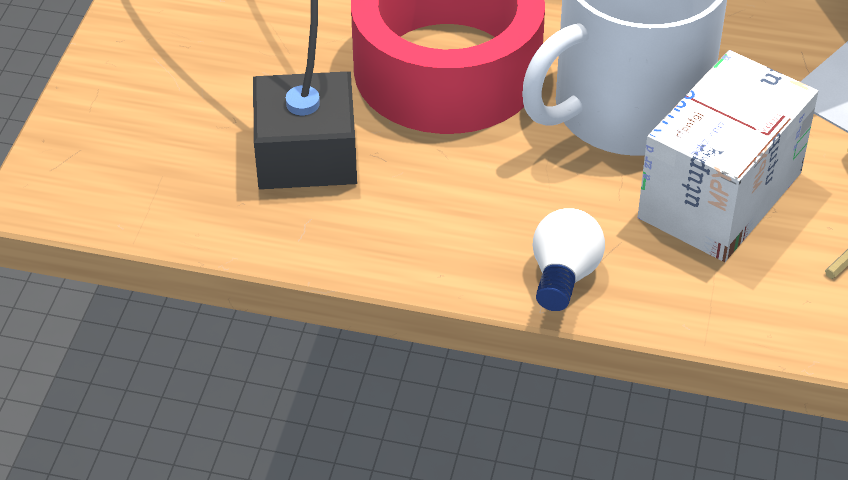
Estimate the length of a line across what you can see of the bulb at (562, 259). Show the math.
Physical size ≈ 3.2 cm
Edges: (536, 259), (601, 259)
Apparent size = 601 - 536 = 65 px
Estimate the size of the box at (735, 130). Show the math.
Physical size ≈ 9.9 cm
Edges: (680, 239), (768, 68)
Apparent size = √((768 - 680)² + (239 - 68)²) = 192 px
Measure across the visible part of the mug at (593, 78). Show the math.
Physical size ≈ 9.5 cm
Edges: (524, 78), (701, 78)
Apparent size = 701 - 524 = 177 px
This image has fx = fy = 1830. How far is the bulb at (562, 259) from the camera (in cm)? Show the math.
Distance = focal length · physical size / apparent size = 1830 · 3.2 / 65 = 90.1 cm
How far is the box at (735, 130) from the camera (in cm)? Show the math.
Distance = focal length · physical size / apparent size = 1830 · 9.9 / 192 = 94.4 cm
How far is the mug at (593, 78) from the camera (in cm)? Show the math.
Distance = focal length · physical size / apparent size = 1830 · 9.5 / 177 = 98.2 cm
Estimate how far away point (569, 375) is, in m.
1.932
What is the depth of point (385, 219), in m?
0.951
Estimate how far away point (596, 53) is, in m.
0.940
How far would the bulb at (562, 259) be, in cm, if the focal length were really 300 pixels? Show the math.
Distance = focal length · physical size / apparent size = 300 · 3.2 / 65 = 14.8 cm
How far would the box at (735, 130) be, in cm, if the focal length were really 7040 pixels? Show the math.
Distance = focal length · physical size / apparent size = 7040 · 9.9 / 192 = 363.0 cm
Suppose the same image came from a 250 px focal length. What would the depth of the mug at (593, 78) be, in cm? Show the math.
Distance = focal length · physical size / apparent size = 250 · 9.5 / 177 = 13.4 cm
